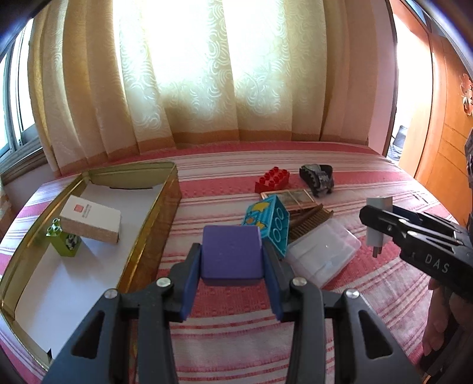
Q: From the camera, how far is the blue toy block seen at (268,214)? [millimetres] Roughly is fine. Reply in plain English.
A: From where the picture was taken, the blue toy block seen at (268,214) is about 166 millimetres away.
Q: What's the camera depth reading for the gold tin tray seen at (143,260)? [millimetres] Roughly is fine. Reply in plain English.
A: The gold tin tray seen at (143,260) sits 135 millimetres from the camera.
Q: Quick one: is the purple block seen at (232,258) under 21 millimetres wide?
A: No
Q: How far away from the viewer does the purple block seen at (232,258) sit? [millimetres] Roughly is fine. Reply in plain English.
A: From where the picture was taken, the purple block seen at (232,258) is about 106 millimetres away.
